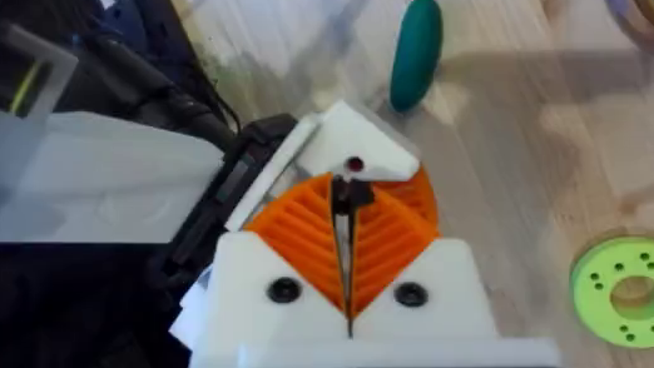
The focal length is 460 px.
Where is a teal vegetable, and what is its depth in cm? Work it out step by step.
Pixel: (415, 53)
Edge pixels: (394, 49), (439, 58)
Size in pixels = √((439 - 394)² + (58 - 49)²) = 46 px
Real size ≈ 3.5 cm
Depth = focal length × real size / size in pixels = 460 × 3.5 / 46 = 35.0 cm
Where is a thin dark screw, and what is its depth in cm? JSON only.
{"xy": [343, 193], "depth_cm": 18.5}
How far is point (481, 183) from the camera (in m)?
0.386
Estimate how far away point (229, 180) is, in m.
0.227
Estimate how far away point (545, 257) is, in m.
0.385
